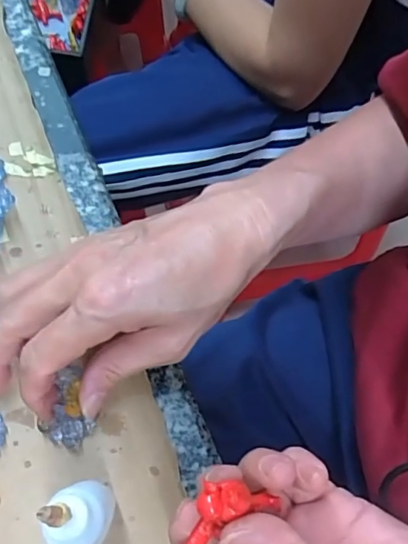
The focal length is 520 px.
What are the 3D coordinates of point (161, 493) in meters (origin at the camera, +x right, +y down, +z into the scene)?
(-0.021, 0.108, 0.244)

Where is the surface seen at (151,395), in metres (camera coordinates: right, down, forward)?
(-0.028, 0.066, 0.270)

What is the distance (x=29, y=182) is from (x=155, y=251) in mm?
137

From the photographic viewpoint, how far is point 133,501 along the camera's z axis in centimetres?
24.1

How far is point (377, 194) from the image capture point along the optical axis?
32.8 centimetres

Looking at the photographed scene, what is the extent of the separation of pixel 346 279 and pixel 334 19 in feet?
0.738

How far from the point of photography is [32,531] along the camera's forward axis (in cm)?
23.1

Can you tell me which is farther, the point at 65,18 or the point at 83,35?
the point at 65,18

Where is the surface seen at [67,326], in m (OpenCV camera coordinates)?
(-0.057, 0.023, 0.213)

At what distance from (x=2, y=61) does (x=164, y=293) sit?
243 millimetres

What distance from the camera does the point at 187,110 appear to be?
1.747 ft

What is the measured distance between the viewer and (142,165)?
20.15 inches

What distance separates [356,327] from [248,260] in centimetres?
19.0

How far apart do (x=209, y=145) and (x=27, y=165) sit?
0.247 metres

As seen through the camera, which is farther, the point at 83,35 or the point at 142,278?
the point at 83,35

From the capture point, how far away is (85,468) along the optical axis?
24.7 centimetres

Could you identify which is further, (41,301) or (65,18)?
(65,18)

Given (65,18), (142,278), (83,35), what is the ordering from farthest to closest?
(65,18) > (83,35) > (142,278)

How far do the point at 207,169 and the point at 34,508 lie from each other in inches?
15.62

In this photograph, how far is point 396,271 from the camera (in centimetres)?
40.1

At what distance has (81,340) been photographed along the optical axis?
0.215m

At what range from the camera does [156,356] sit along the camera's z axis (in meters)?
0.237

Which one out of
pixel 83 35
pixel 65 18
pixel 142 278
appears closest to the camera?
pixel 142 278
